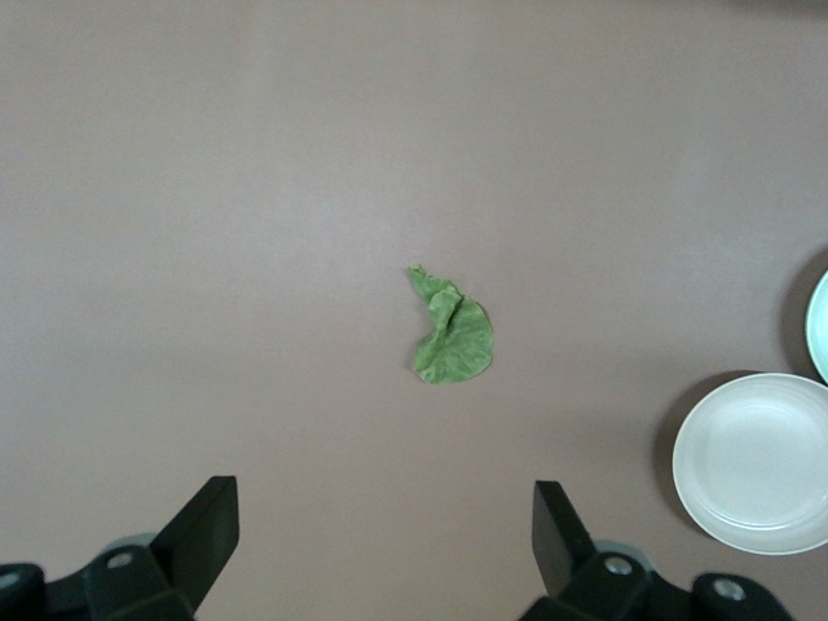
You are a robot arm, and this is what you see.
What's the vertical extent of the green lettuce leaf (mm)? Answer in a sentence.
The green lettuce leaf rises 17 millimetres from the work surface.
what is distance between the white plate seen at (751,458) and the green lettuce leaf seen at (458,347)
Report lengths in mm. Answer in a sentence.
As the crow flies, the white plate seen at (751,458) to the green lettuce leaf seen at (458,347) is 345 millimetres.
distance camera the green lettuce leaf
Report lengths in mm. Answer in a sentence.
In this image, the depth of the green lettuce leaf is roughly 591 millimetres.
